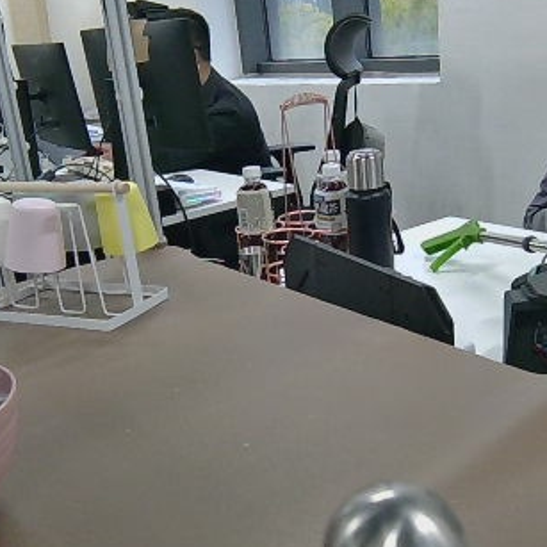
true width of the cup located at column 34, row 248: 0.065 m
object length the cup located at column 34, row 248: 0.095 m
